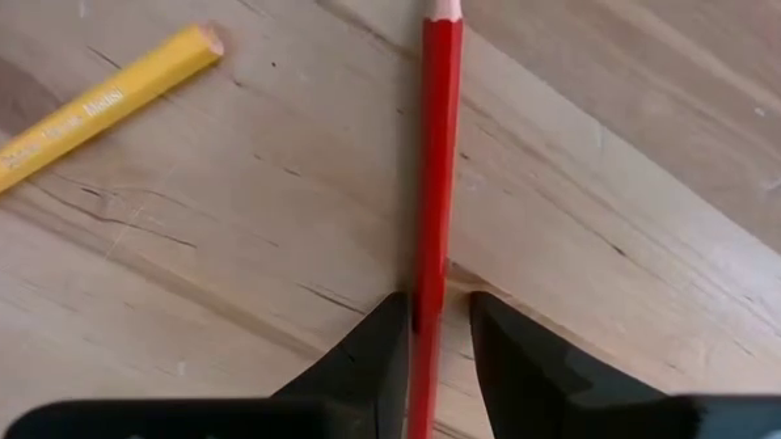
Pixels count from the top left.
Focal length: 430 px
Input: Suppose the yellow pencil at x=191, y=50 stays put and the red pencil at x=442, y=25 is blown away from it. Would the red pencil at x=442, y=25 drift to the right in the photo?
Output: Yes.
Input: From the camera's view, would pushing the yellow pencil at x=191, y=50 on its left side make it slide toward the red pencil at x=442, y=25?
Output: Yes.
